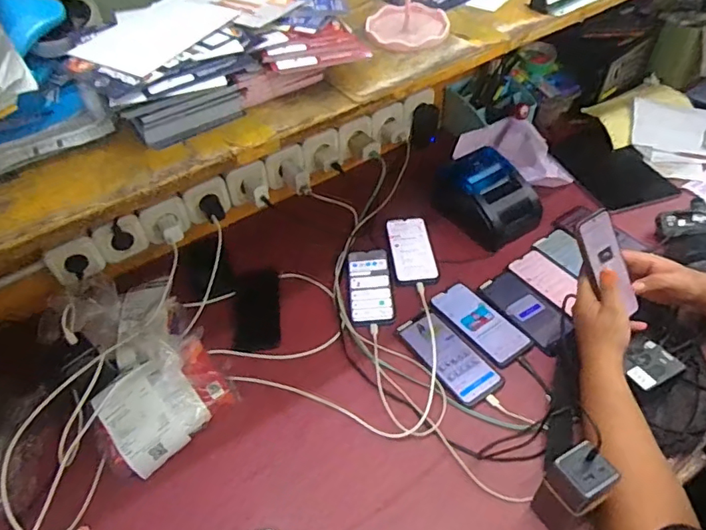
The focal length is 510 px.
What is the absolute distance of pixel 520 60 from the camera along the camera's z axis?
3.902ft

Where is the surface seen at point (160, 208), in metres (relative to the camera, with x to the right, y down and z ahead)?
(-0.334, -0.097, 0.863)

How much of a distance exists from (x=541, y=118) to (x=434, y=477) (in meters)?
0.87

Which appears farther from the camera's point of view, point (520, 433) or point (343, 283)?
point (343, 283)

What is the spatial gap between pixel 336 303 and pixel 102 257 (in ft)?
1.35

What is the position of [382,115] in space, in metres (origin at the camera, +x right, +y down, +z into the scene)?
(0.061, -0.311, 1.066)

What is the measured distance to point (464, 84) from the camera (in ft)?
3.91

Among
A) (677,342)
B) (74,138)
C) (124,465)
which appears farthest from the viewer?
(677,342)

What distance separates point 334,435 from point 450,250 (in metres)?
0.41

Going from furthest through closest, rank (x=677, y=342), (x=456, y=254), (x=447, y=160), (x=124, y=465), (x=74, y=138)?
(x=447, y=160)
(x=456, y=254)
(x=677, y=342)
(x=124, y=465)
(x=74, y=138)

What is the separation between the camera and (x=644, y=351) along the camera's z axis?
743 millimetres

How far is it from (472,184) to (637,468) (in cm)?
53.0

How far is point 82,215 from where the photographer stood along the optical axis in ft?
1.42

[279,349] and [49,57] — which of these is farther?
[279,349]

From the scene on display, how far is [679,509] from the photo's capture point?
586 mm

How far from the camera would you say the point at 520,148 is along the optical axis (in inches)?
44.18

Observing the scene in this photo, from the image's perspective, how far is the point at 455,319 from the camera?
0.85 m

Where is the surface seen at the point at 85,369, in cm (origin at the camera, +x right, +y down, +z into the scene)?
(-37.1, 14.4, 68.6)

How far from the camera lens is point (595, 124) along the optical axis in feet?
3.89

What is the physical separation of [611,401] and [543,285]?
267mm

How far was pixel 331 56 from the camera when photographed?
53.4cm

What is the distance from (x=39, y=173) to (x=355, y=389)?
0.51 m

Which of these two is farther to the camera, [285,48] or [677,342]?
[677,342]
